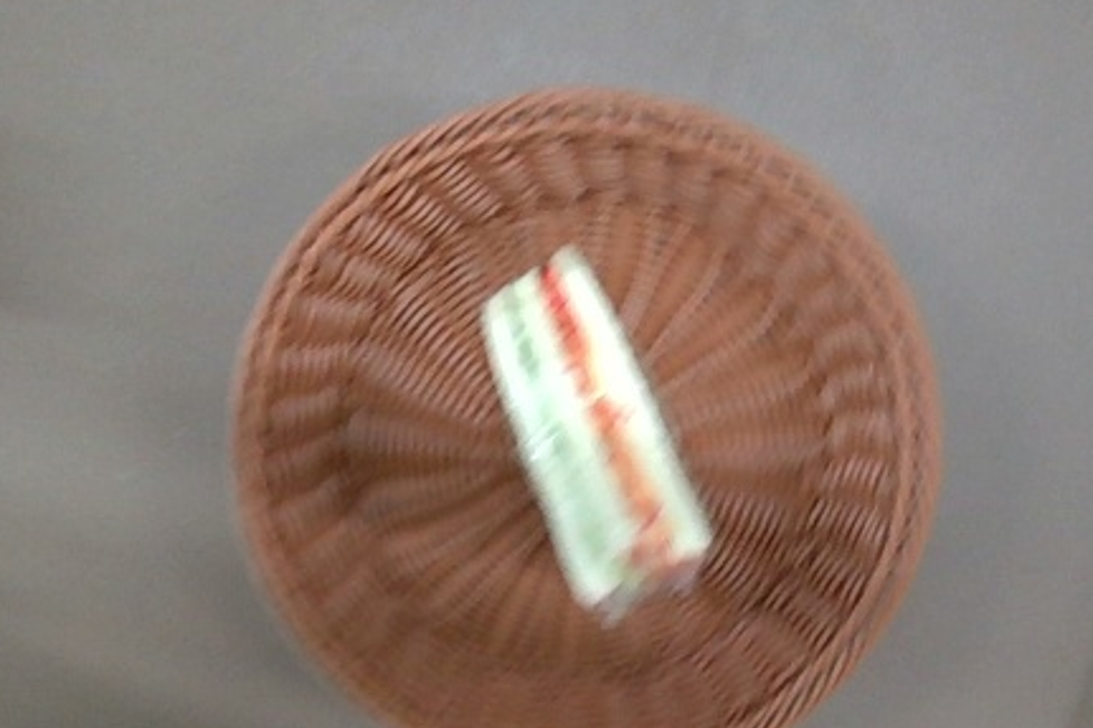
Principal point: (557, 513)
Hey, could you tell me where the sandwich sits relative to the gripper camera? Give me x, y, z in cm, with the axes defined as x right, y down, z forward.
(1.4, -3.2, 36.8)

